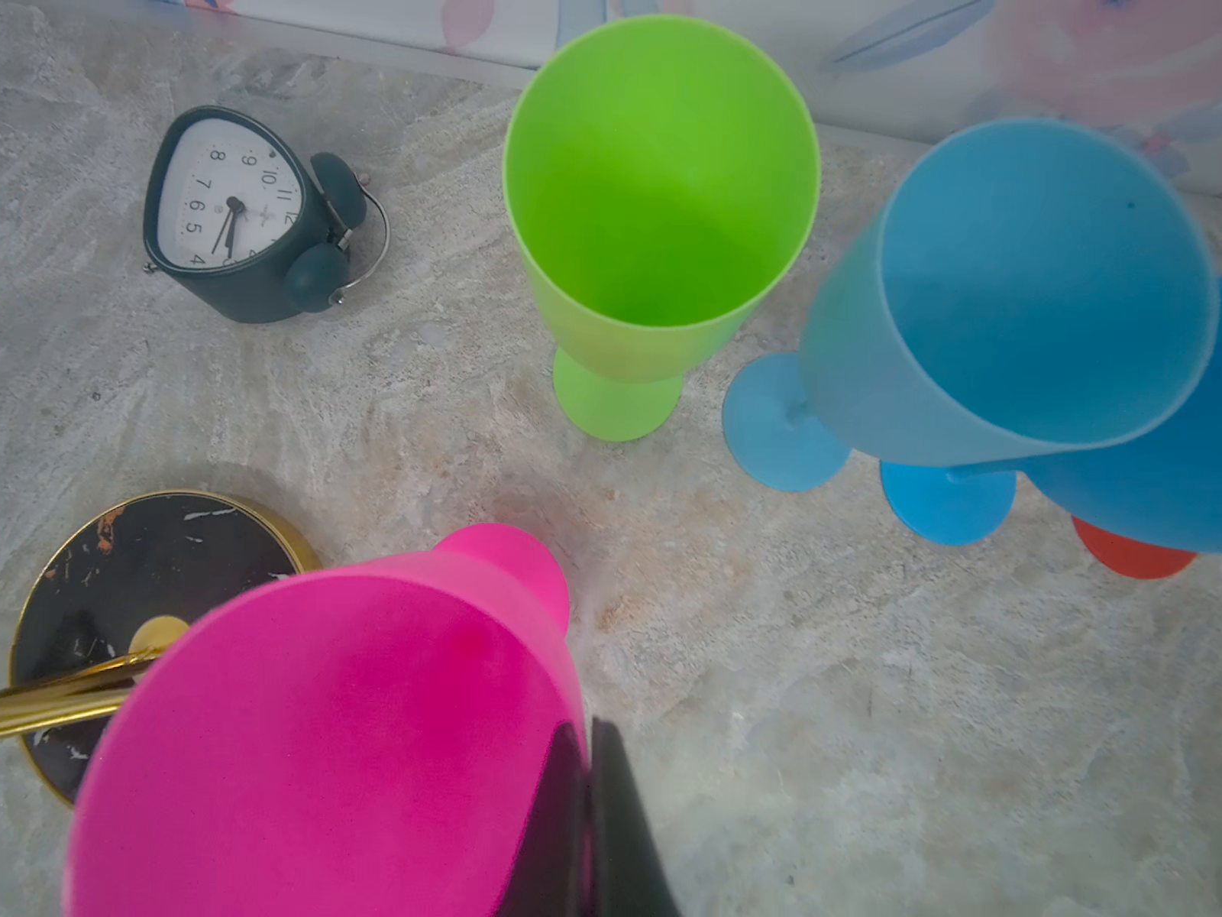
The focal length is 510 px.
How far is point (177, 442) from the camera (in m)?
0.292
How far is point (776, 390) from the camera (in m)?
0.292
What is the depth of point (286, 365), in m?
0.297
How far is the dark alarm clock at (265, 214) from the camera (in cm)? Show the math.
True span ≈ 8.7 cm
Opposite edges: (222, 313), (293, 152)
Apparent span = √((293 − 222)² + (313 − 152)²) = 176 px
Distance = focal length × true span / apparent span = 510 × 8.7 / 176 = 25.2 cm
